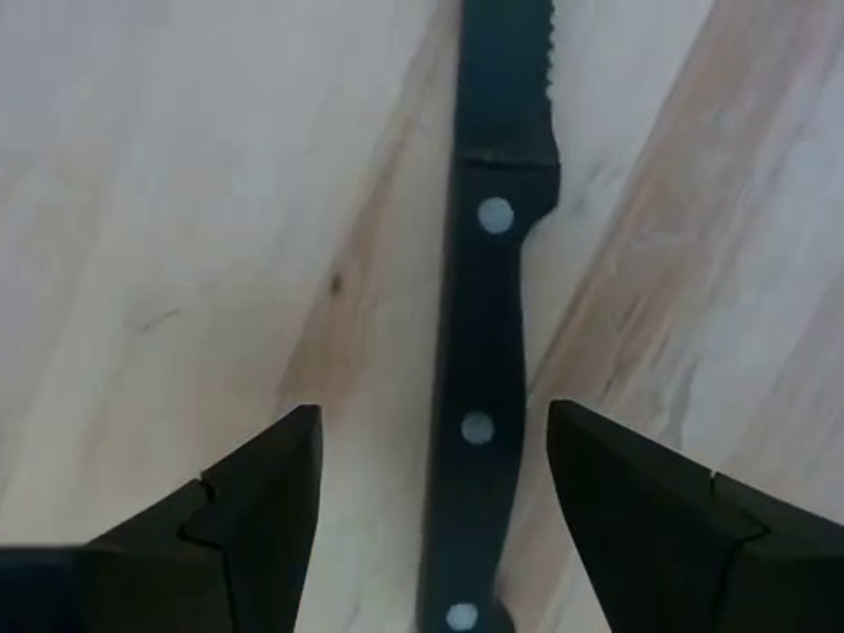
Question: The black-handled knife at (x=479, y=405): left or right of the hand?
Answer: Right, that's it.

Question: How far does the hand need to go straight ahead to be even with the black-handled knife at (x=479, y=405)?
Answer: 1.0 cm more.

